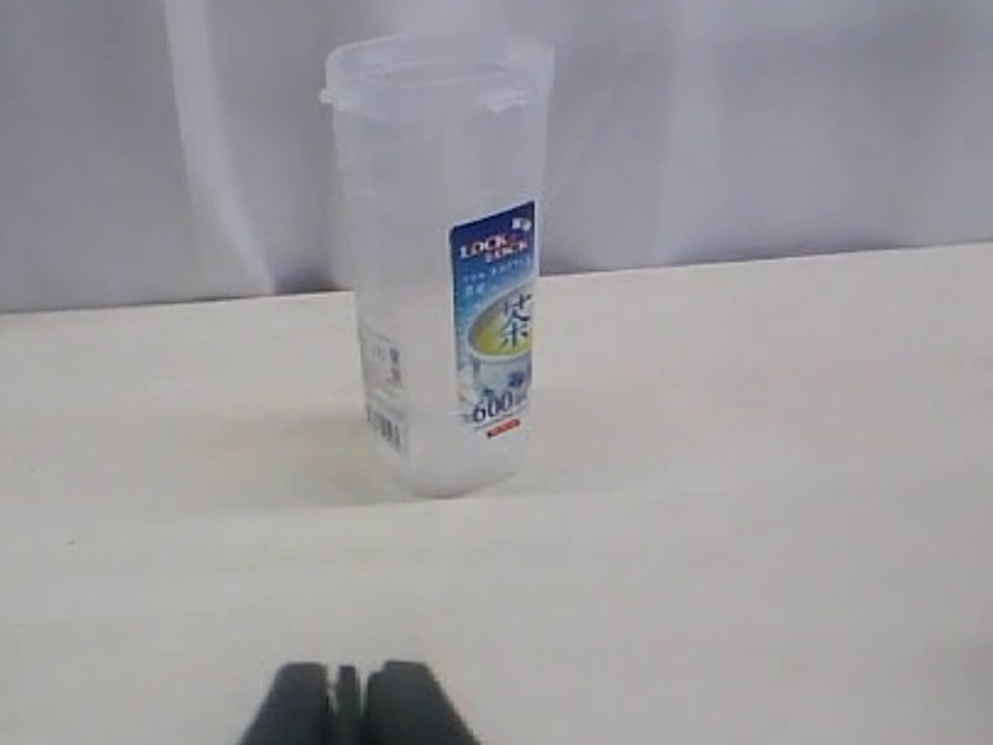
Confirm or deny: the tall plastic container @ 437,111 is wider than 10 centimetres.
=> no
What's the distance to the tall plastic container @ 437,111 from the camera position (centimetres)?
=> 40.8 centimetres
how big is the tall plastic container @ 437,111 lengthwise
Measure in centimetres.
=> 17.9 centimetres
